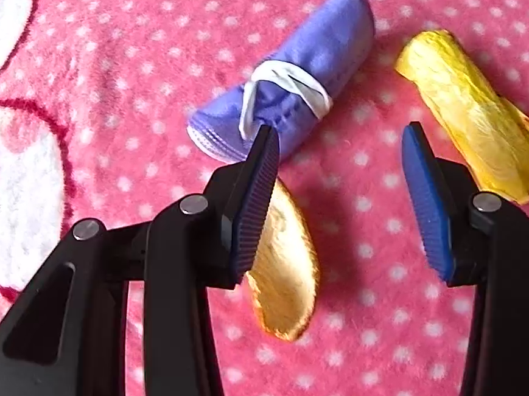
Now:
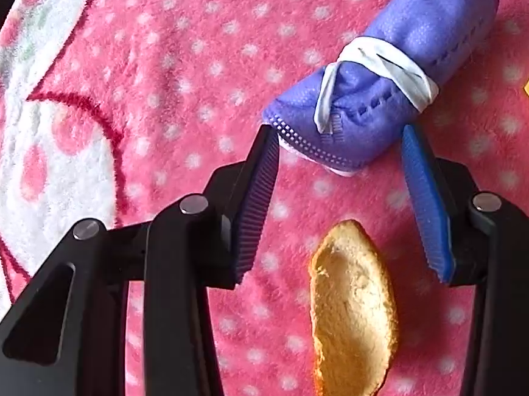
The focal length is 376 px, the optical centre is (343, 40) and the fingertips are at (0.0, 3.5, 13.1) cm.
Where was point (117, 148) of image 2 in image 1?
[63, 141]
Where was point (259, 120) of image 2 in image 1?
[185, 108]
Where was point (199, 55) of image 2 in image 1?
[133, 58]
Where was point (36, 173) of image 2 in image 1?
out of view
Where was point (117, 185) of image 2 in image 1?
[65, 173]
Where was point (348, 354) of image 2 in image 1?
[279, 292]
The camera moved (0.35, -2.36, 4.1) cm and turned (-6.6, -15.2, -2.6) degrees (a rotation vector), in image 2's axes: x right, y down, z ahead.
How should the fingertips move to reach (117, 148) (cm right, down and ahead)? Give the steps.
Match in image 1: (63, 141)
Lens distortion: too large to triangulate
Depth by eye ≈ 14.9 cm
Right of the camera ≈ -10.7 cm
Down from the camera ≈ 5.1 cm
From the fingertips = (right, down, depth) - fingertips = (-10.7, 5.1, 14.9) - (0.0, 3.5, 13.1) = (-10.7, 1.6, 1.8) cm
Between the fingers? no
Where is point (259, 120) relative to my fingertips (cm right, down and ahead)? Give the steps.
Match in image 1: (185, 108)
Lens distortion: large, but it has little effect on this depth
Corrected for the turn = (185, 108) rotated by (6.6, 15.2, 2.6) degrees = (292, 56)
Disparity in y = 56 - 120 = -64 px
Pixels from centre = 56 - 40 = 16 px
Depth = (focal length · move down - pixels from centre · move ahead) / disparity = (376 · (-2.36) - 16 · 4.1) / (-64) = (-887.36 - 65.6) / (-64) = -952.96 / (-64) = 14.9 cm
Right of the camera = (x - centre x) · depth / focal length = (259 - 343) · 14.9 / 376 = -3.3 cm
Down from the camera = (y - centre y) · depth / focal length = (120 - 40) · 14.9 / 376 = 3.2 cm
From the fingertips = (right, down, depth) - fingertips = (-3.3, 3.2, 14.9) - (0.0, 3.5, 13.1) = (-3.3, -0.3, 1.8) cm
Between the fingers? no
